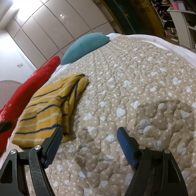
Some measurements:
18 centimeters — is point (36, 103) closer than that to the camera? nope
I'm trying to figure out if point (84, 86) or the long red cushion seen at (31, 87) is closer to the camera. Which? Point (84, 86) is closest.
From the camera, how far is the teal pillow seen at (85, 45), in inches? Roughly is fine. 24 inches from the camera.
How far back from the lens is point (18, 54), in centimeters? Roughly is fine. Its depth is about 150 centimeters.
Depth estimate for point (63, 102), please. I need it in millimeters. 187 millimeters or so.
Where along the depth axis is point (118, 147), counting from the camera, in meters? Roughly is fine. 0.10 meters from the camera.
